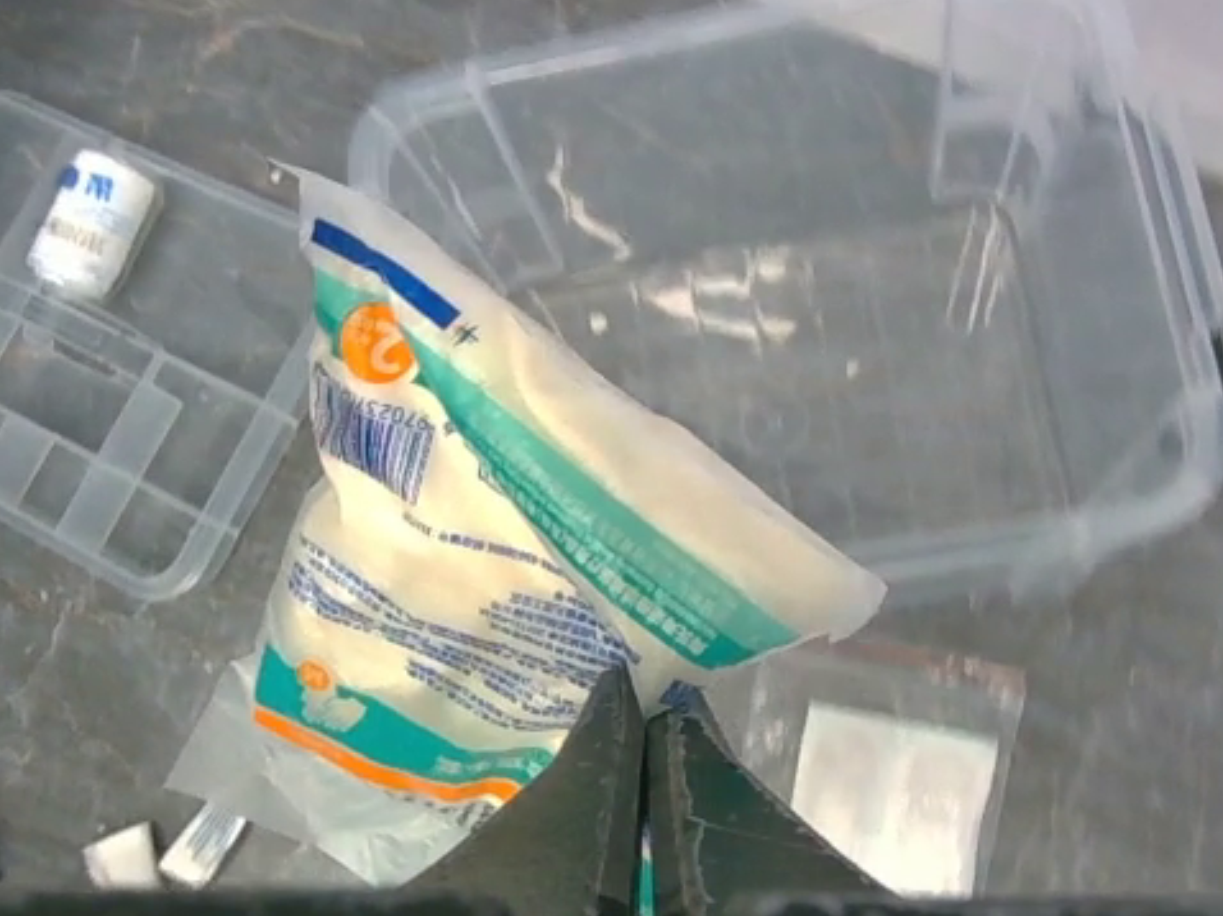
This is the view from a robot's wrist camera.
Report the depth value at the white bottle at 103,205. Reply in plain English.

From the viewpoint of this photo, the white bottle at 103,205 is 43.7 centimeters away.

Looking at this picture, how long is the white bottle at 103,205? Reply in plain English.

The real-world length of the white bottle at 103,205 comes to approximately 5.8 centimeters.

